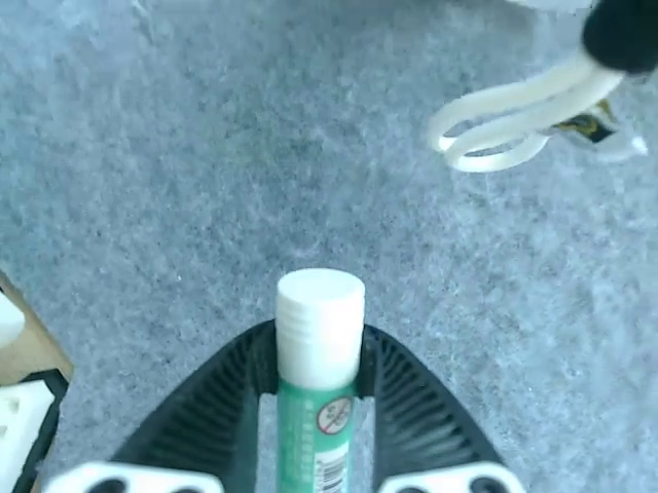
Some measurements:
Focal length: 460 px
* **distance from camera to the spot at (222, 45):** 8.6 in.
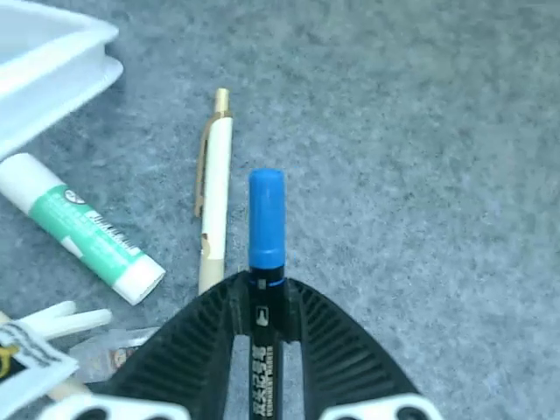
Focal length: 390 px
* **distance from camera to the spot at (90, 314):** 6.6 in.
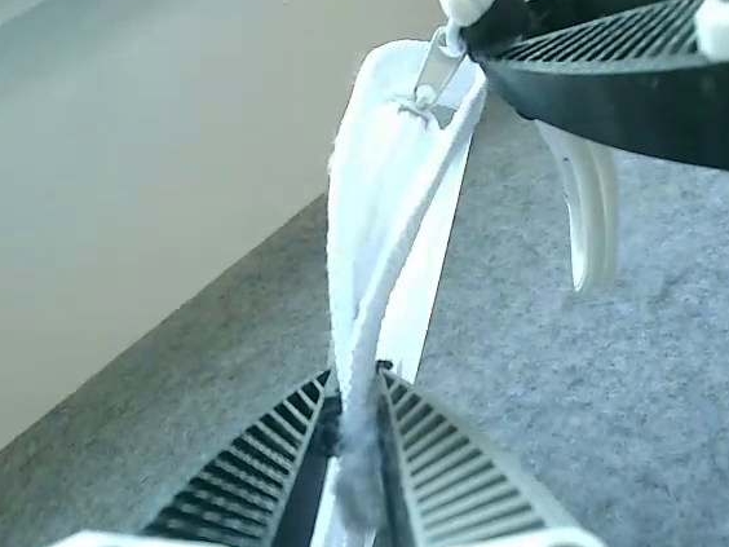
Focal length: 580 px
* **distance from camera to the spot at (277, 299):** 18.2 in.
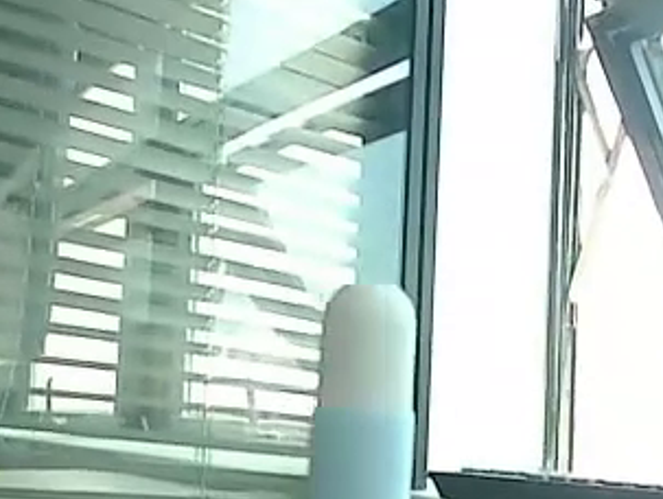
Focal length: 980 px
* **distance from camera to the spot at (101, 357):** 30.8 in.
